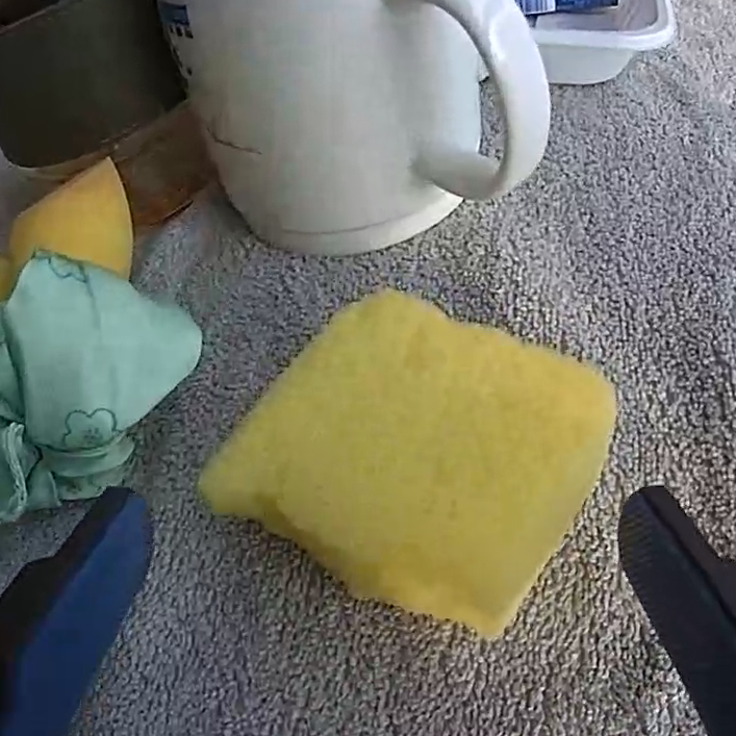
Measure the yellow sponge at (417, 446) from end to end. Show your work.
Actual span ≈ 5.8 cm
Endpoints: (339, 578), (488, 328)
Span in the image = √((488 - 339)² + (578 - 328)²) = 291 px
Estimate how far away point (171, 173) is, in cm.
20.4
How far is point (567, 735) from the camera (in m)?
0.096
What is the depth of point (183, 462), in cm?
15.0
